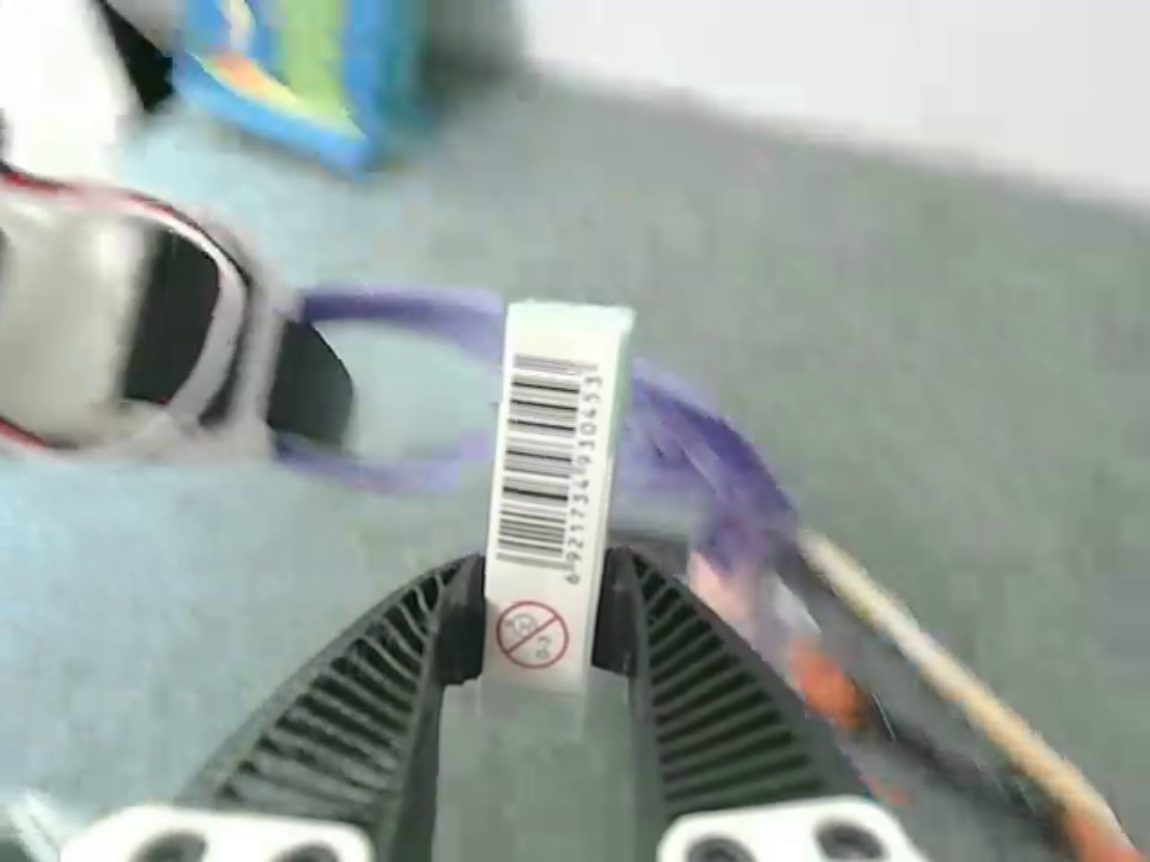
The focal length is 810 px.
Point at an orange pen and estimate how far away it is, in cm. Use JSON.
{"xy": [827, 690], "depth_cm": 29.6}
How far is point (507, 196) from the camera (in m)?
0.54
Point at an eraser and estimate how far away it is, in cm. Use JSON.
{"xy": [559, 474], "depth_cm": 11.8}
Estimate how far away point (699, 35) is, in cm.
48.8
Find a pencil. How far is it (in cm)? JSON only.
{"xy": [973, 699], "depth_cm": 28.8}
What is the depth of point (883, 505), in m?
0.35
